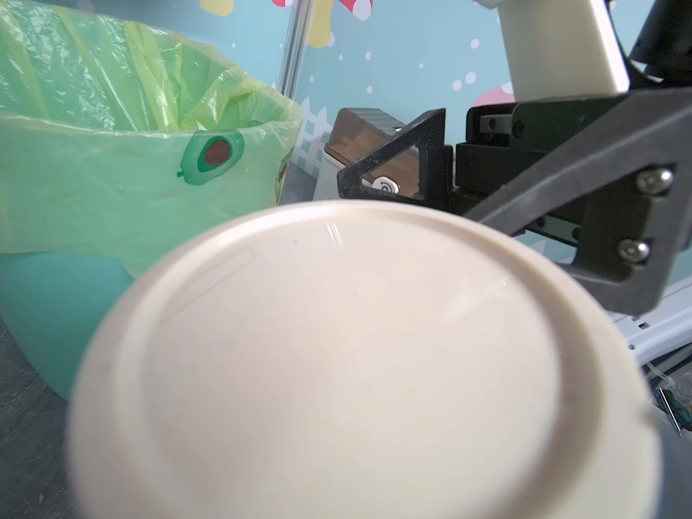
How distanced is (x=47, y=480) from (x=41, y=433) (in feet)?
0.12

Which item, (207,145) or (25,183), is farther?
(207,145)

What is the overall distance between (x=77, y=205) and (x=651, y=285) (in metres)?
0.24

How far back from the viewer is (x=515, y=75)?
0.473ft

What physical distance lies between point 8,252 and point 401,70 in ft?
2.31

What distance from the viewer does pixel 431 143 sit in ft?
0.59

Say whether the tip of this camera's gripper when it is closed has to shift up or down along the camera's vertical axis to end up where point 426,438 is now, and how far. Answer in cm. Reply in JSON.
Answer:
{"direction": "up", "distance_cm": 2.4}

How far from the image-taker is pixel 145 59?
0.901ft

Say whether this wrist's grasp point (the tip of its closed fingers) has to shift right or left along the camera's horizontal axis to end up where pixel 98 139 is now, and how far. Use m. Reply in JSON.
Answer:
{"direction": "left", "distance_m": 0.114}

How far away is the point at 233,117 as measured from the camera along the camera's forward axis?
0.919ft

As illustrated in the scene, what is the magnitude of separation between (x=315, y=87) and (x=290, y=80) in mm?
69

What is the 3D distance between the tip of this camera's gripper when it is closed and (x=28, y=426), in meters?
0.32

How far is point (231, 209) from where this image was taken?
219 mm

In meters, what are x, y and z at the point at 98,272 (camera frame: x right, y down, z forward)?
(-0.146, 0.007, 0.174)

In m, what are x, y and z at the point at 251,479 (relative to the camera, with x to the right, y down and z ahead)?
(-0.013, 0.028, 0.040)

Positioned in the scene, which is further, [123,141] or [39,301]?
[39,301]

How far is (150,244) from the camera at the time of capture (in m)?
0.18

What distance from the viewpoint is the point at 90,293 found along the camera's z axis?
0.18 m

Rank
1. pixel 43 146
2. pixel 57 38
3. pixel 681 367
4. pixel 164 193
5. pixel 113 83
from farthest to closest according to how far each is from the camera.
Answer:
pixel 681 367
pixel 113 83
pixel 57 38
pixel 164 193
pixel 43 146

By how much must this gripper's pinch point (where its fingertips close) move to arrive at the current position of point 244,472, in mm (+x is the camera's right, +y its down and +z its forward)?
(-16, -21, -56)

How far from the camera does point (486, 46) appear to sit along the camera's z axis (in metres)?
0.56

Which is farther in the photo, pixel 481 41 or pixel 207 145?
pixel 481 41

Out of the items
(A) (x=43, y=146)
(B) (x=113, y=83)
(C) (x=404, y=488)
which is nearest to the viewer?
(C) (x=404, y=488)

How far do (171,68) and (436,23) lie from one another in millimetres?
543

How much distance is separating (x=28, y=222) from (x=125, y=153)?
4.9 cm

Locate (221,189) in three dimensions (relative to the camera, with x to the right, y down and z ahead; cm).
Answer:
(-8.5, -4.5, 19.8)

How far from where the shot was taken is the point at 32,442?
0.24 m
